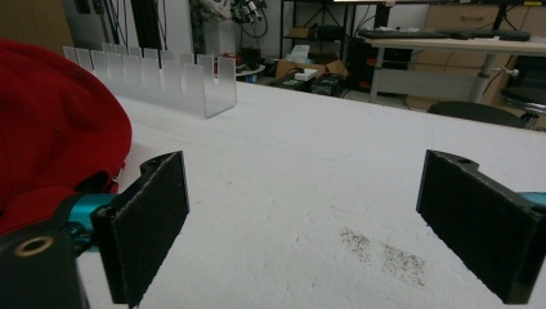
- the spot at pixel (150, 14)/the spot at pixel (419, 224) farther from lens: the spot at pixel (150, 14)
- the spot at pixel (325, 23) distance to camera: 309.0 cm
- true distance the spot at pixel (419, 224) to the spot at pixel (468, 146): 16.7 cm
- distance from camera to the spot at pixel (528, 36): 131.5 cm
- estimated 3D distance, the spot at pixel (90, 189) to the spot at pixel (528, 36): 183.6 cm
- the spot at pixel (468, 146) distance from viewpoint: 30.2 cm
- farther from camera (the spot at pixel (393, 32) vs the spot at pixel (90, 189)): the spot at pixel (393, 32)
- measured distance the spot at pixel (150, 14) to the spot at pixel (393, 32): 113.5 cm
